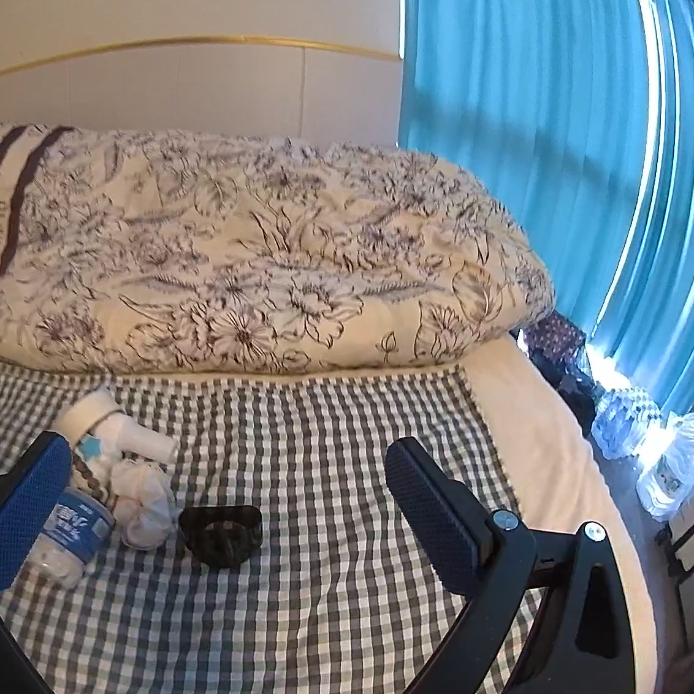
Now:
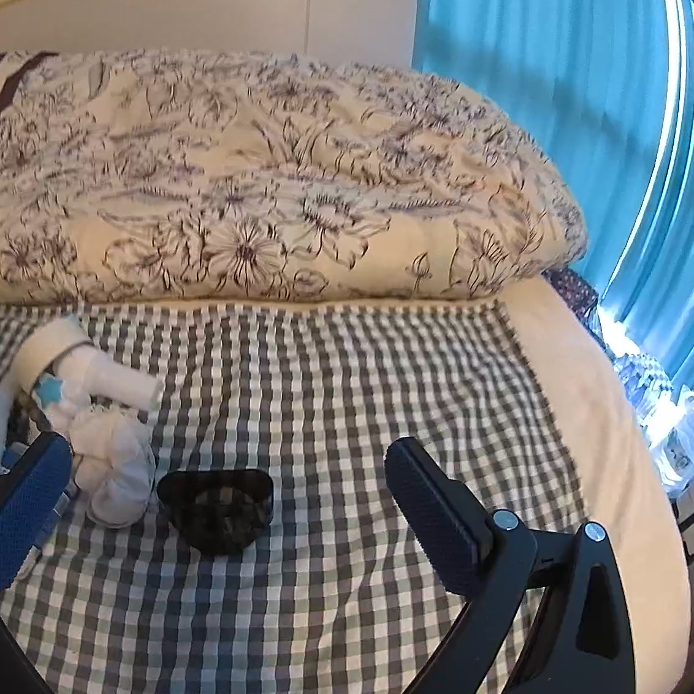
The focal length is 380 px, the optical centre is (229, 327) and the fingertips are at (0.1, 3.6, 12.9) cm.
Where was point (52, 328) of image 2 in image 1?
[91, 399]
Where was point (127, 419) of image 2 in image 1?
[153, 470]
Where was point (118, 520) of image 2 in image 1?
[147, 544]
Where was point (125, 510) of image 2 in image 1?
[153, 537]
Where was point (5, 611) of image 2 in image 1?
[55, 614]
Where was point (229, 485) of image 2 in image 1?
[230, 519]
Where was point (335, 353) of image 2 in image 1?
[313, 418]
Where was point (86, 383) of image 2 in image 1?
[118, 442]
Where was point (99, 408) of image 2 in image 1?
[129, 461]
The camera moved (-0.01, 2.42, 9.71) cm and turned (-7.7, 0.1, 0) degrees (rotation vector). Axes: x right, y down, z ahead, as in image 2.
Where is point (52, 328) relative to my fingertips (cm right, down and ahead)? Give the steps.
Same point in image 1: (91, 399)
Lens distortion: too large to triangulate
Depth ~ 29.3 cm
Right of the camera ~ -14.8 cm
Down from the camera ~ 0.1 cm
From the fingertips = (right, down, depth) - fingertips = (-14.8, 0.1, 29.3) - (0.1, 3.6, 12.9) = (-14.9, -3.5, 16.4) cm
Between the fingers? no
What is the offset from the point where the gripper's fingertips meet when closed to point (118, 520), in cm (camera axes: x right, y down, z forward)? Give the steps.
Same point in image 1: (147, 544)
Lens distortion: too large to triangulate
Depth ~ 22.9 cm
Right of the camera ~ -7.6 cm
Down from the camera ~ 13.3 cm
From the fingertips = (right, down, depth) - fingertips = (-7.6, 13.3, 22.9) - (0.1, 3.6, 12.9) = (-7.7, 9.7, 10.0) cm
Between the fingers? no
